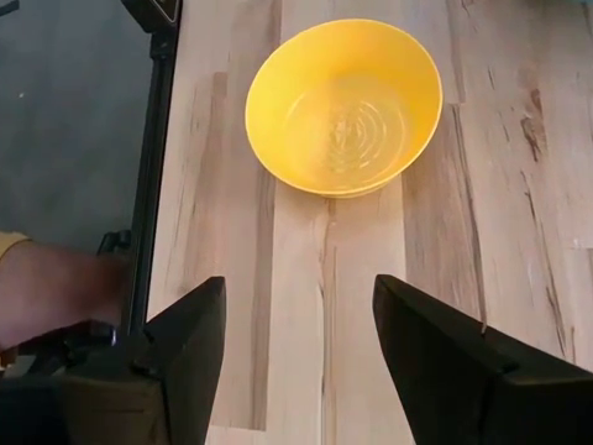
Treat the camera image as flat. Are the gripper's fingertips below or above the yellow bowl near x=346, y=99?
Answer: below
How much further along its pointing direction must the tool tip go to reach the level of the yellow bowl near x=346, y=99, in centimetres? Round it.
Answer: 21cm
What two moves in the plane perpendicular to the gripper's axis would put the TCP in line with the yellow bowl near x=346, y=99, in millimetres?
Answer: right by 48mm, up by 38mm
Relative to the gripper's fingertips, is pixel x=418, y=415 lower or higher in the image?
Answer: lower
